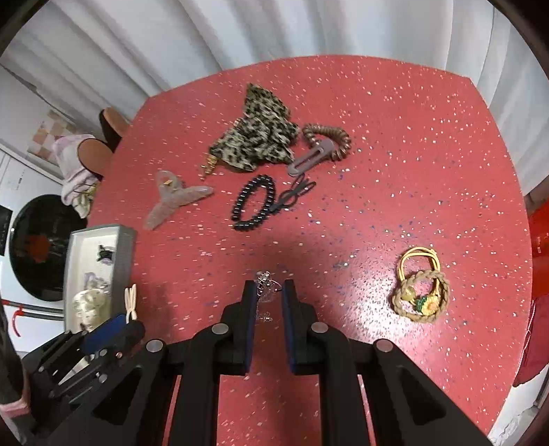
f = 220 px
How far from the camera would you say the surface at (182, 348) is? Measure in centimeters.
6.4 cm
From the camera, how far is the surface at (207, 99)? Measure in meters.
0.334 m
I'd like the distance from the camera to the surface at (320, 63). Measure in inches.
11.4 in
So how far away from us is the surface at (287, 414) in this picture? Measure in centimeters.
14.7 cm
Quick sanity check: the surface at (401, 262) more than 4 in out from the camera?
yep
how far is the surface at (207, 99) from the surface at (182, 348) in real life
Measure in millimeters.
394 mm
